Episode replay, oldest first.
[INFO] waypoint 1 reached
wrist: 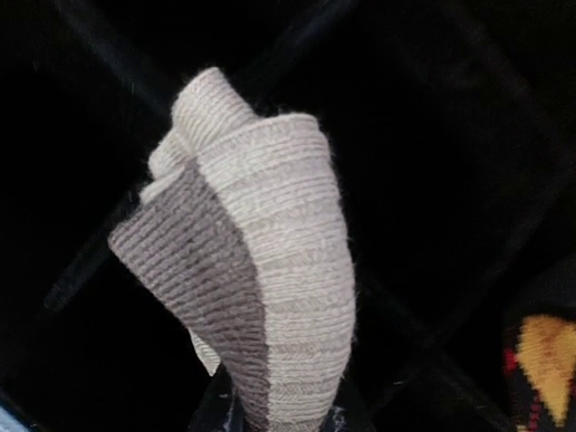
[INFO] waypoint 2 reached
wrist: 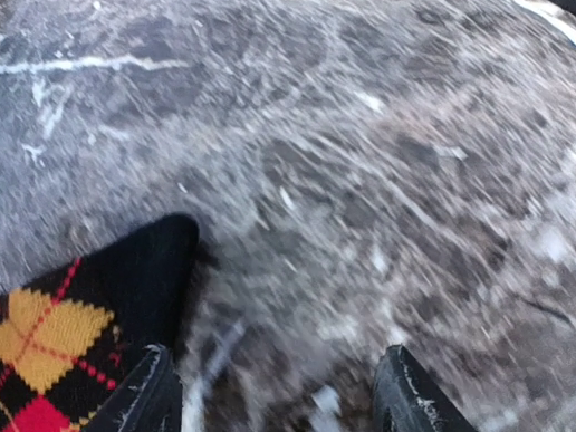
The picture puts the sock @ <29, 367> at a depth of 9.7 cm.
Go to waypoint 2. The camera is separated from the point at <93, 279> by 10.6 cm.
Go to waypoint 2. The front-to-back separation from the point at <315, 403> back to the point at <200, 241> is 2.0 cm.
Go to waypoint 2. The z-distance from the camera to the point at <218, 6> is 14.2 cm.
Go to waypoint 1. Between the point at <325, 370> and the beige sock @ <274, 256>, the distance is 2.2 cm.
